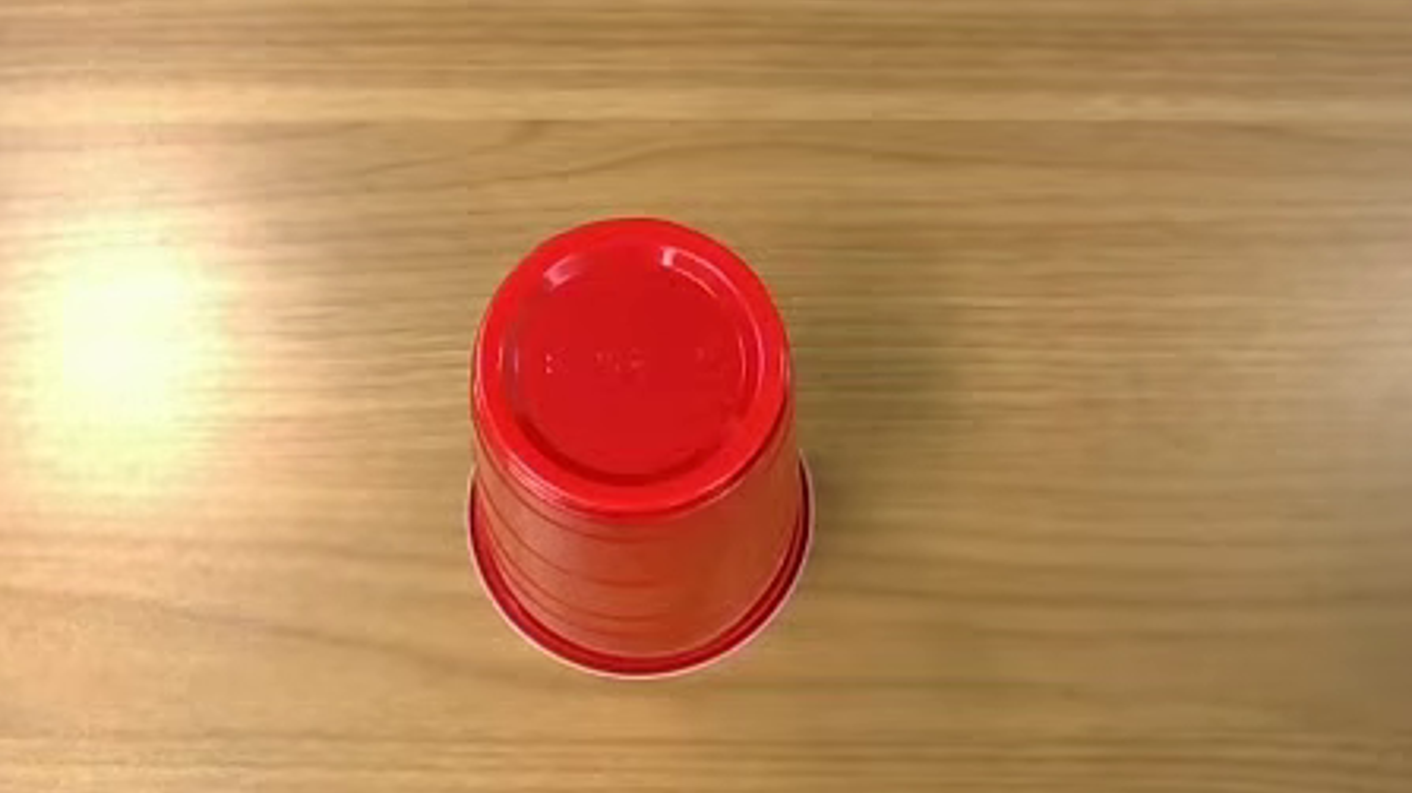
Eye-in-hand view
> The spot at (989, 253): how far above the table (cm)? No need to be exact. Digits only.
0
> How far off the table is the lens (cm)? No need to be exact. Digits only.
34
